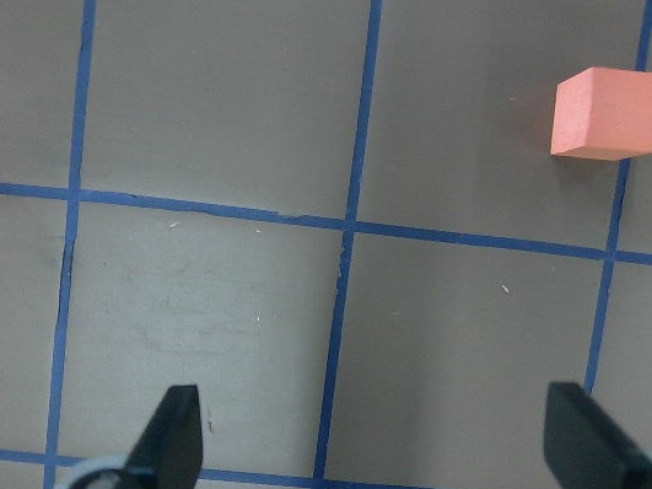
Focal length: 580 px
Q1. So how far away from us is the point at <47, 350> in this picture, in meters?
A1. 0.505

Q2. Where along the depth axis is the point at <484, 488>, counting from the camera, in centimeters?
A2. 53.0

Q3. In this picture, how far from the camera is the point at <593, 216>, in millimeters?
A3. 517

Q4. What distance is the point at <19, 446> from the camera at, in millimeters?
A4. 509

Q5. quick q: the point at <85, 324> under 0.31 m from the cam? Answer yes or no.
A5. no

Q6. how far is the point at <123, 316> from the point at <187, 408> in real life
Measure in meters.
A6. 0.404

